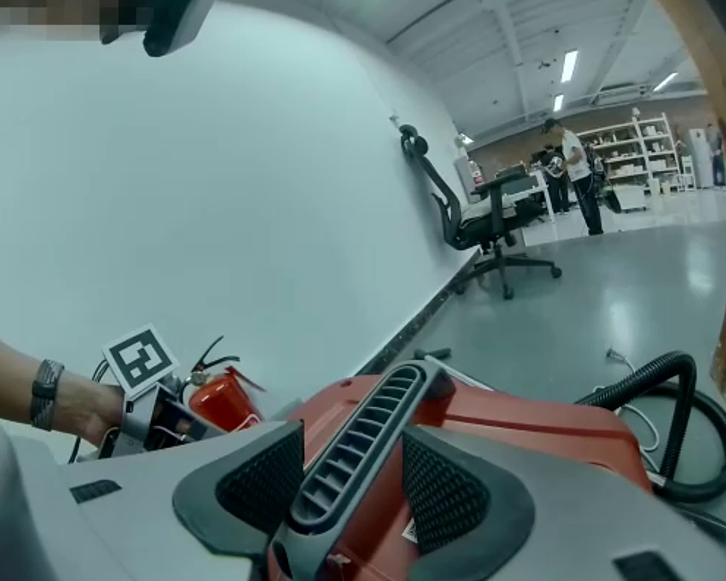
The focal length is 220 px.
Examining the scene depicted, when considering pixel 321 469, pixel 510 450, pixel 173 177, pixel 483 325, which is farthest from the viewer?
pixel 483 325

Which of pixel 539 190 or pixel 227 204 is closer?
pixel 227 204

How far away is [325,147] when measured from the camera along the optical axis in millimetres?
894

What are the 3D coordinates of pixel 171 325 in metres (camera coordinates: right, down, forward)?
(-0.478, 0.077, 0.438)

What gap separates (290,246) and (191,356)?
0.451 metres

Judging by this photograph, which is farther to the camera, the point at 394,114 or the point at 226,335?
the point at 394,114

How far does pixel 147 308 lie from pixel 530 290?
5.464ft

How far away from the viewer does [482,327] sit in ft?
3.237

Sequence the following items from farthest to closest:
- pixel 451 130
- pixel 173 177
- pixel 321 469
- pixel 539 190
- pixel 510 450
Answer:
pixel 539 190
pixel 451 130
pixel 173 177
pixel 321 469
pixel 510 450

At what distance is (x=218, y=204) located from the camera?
0.565m

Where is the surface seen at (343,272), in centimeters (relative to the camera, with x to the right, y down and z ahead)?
(-7.7, -6.9, 86.3)

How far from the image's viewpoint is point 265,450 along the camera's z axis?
0.211 feet

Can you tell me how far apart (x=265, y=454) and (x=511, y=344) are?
96.9 cm

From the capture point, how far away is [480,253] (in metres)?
2.292

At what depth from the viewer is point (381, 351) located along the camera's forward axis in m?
0.938

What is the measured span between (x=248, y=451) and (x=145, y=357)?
0.207m

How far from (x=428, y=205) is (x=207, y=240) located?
4.478ft

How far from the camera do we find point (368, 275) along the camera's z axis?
3.153 ft

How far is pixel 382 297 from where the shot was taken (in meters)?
1.007

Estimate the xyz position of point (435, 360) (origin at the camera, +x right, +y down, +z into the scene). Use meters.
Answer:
(0.268, 0.253, 0.764)

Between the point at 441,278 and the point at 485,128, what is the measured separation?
252.76 inches

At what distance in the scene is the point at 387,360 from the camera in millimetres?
957

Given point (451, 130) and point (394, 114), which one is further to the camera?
point (451, 130)
